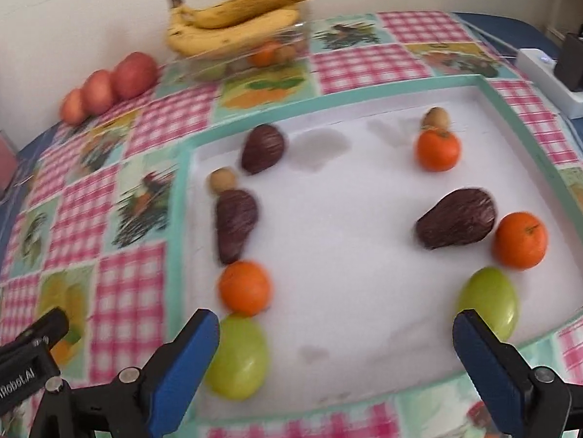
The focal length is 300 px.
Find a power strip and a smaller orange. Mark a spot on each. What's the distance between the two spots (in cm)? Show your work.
Power strip: pixel (534, 62), depth ≈ 27.2 cm
Smaller orange: pixel (244, 282), depth ≈ 16.6 cm
Difference across the image ≈ 38.9 cm
Depth difference = 27.2 - 16.6 = 10.6 cm
Total distance = √(difference across the image² + depth difference²) = √(38.9² + 10.6²) = 40.3 cm
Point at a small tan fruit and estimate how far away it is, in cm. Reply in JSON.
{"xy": [223, 178], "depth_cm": 21.7}
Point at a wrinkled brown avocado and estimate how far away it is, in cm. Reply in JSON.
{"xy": [461, 218], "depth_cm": 17.2}
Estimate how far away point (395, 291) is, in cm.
18.3
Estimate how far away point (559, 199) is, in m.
0.185
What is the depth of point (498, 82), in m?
0.273
